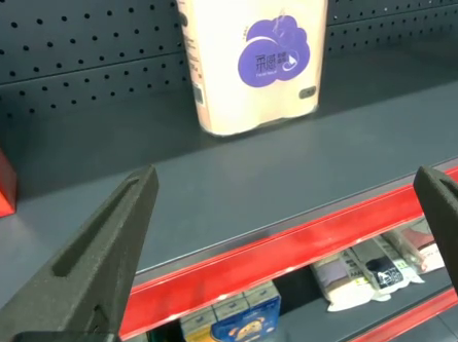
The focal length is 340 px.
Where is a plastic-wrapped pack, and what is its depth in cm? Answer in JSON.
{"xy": [411, 237], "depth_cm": 73.3}
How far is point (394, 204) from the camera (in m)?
0.34
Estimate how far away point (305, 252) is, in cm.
32.1
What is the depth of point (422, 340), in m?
0.95
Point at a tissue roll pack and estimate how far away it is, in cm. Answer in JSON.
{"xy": [253, 39], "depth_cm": 34.0}
